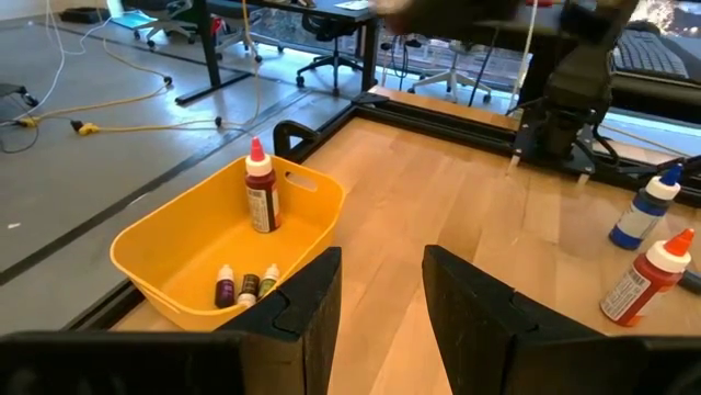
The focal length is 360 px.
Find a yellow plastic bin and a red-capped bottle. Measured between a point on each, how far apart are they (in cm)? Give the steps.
Yellow plastic bin: pixel (195, 236), depth ~ 39.0 cm
Red-capped bottle: pixel (261, 188), depth ~ 39.9 cm
Difference across the image ~ 8.8 cm
Depth difference = 39.9 - 39.0 = 0.9 cm
Distance = sqrt(difference across the image**2 + depth difference**2) = sqrt(8.8**2 + 0.9**2) = 8.8 cm
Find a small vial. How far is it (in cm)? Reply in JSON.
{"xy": [249, 284], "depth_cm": 35.8}
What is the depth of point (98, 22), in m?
4.252
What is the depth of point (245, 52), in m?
3.652
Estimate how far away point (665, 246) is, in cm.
31.9
